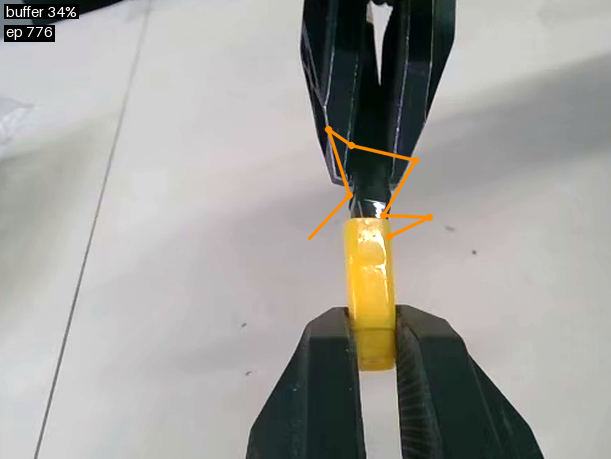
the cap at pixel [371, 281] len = 3.4 centimetres
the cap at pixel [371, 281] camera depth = 10.3 centimetres
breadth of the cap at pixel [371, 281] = 1.0 centimetres
